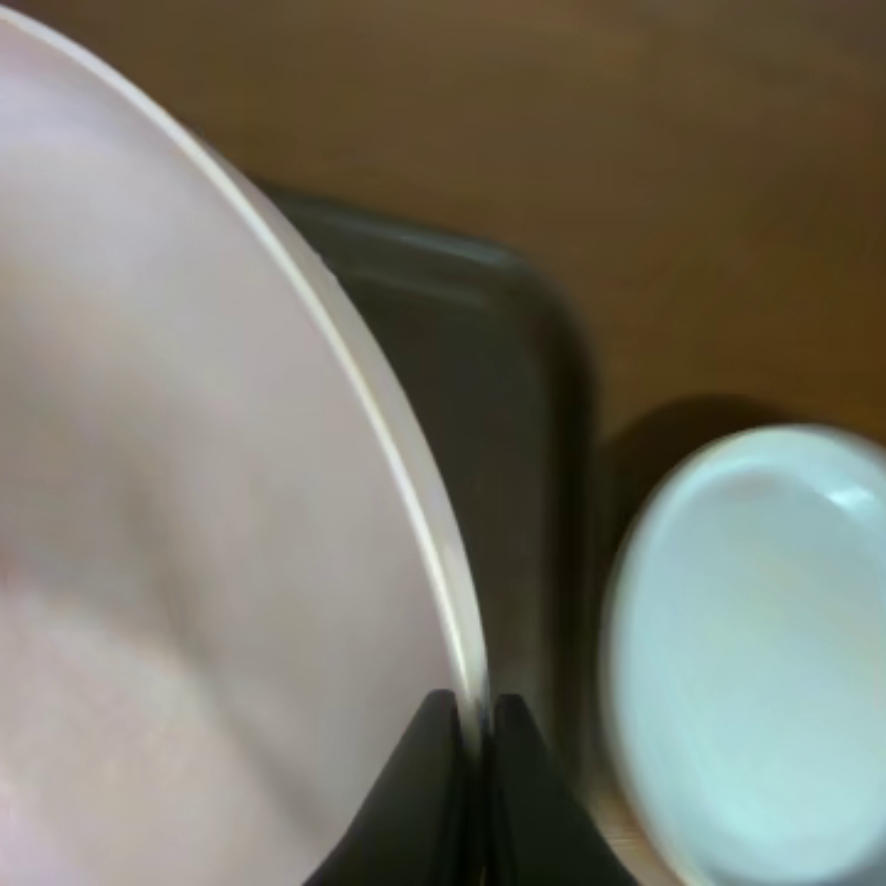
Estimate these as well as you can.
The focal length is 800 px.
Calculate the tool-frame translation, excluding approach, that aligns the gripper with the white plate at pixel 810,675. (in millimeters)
right 134 mm / down 146 mm
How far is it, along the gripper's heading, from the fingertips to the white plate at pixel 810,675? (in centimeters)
18 cm
